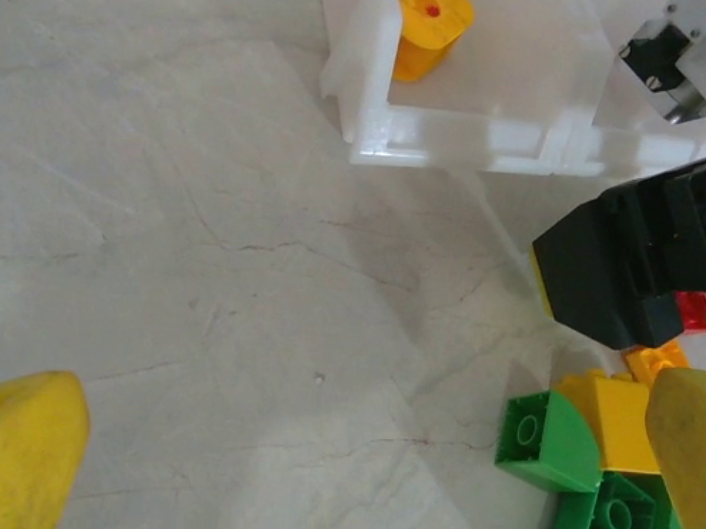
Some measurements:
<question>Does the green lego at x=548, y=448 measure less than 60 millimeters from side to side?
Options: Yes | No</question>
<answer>Yes</answer>
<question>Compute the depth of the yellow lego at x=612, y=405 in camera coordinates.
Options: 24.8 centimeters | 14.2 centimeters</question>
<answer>24.8 centimeters</answer>
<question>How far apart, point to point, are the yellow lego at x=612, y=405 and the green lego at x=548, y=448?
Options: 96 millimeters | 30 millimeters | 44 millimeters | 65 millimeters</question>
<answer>44 millimeters</answer>
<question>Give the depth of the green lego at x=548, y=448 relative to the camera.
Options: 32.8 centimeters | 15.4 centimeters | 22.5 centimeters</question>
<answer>22.5 centimeters</answer>
